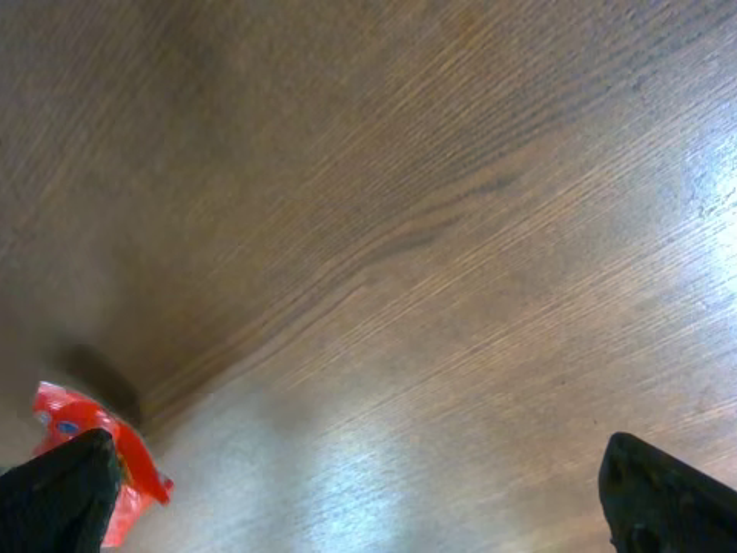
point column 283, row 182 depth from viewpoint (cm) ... 28.6
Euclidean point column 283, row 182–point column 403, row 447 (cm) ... 20.2
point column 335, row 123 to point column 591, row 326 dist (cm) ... 18.4
